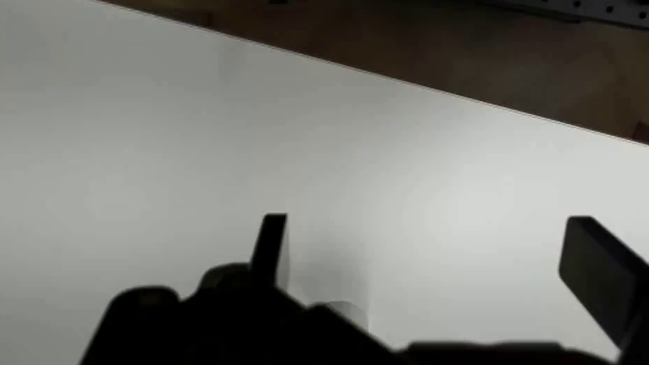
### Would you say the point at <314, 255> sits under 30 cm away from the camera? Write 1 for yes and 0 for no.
0

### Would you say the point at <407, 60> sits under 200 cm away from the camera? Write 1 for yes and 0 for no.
1

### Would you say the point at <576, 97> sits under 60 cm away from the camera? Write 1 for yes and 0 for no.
0

